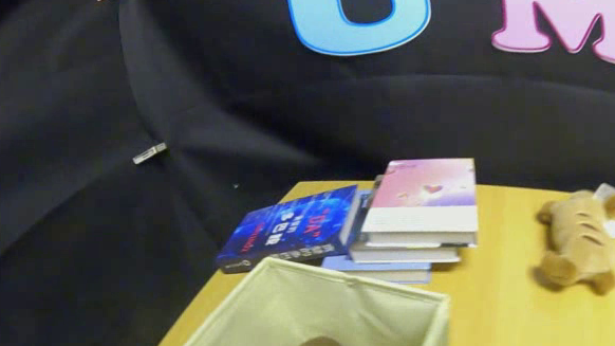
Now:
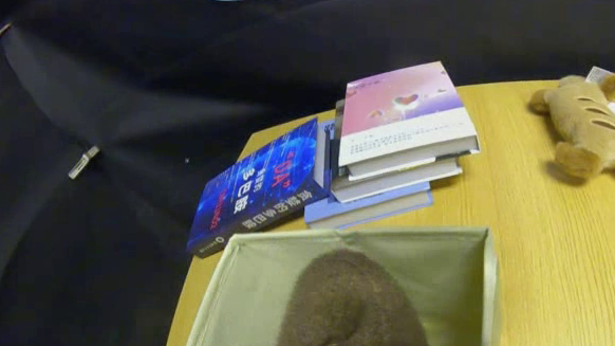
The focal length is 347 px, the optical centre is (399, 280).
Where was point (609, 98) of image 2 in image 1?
[608, 216]
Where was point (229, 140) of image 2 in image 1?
[279, 179]
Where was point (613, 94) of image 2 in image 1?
[613, 212]
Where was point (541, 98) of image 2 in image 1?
[548, 209]
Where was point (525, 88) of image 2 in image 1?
[539, 196]
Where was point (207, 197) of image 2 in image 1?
[246, 224]
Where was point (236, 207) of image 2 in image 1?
[268, 241]
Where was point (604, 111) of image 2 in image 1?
[597, 228]
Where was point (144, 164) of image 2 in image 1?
[198, 176]
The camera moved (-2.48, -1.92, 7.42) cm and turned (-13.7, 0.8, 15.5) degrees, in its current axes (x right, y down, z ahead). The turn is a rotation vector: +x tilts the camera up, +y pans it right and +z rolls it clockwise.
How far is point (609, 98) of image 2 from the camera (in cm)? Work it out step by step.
In image 1: (608, 216)
Lens distortion: too large to triangulate
Depth by eye ≈ 38.6 cm
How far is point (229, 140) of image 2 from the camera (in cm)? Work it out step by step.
In image 1: (279, 179)
Lens distortion: too large to triangulate
Depth by eye ≈ 74.4 cm
